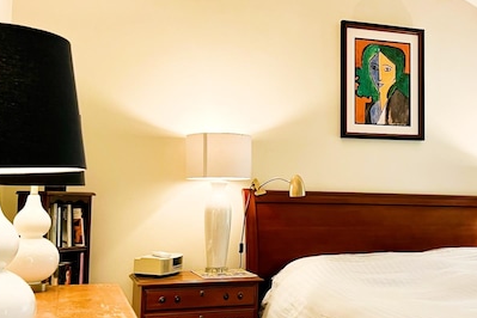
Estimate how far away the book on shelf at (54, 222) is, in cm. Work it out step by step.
Opposite edges: (55, 202), (54, 245)
Physical span: about 21.6 cm
Span in the image = sqrt((55 - 54)^2 + (245 - 202)^2) = 43 px
Focal length: about 570 px
Depth = focal length * physical span / span in the image = 570 * 21.6 / 43 = 286.3 cm
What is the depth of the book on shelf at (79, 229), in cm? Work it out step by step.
Opposite edges: (77, 207), (79, 246)
Physical span: about 20.9 cm
Span in the image = sqrt((79 - 77)^2 + (246 - 207)^2) = 39 px
Depth = focal length * physical span / span in the image = 570 * 20.9 / 39 = 305.5 cm
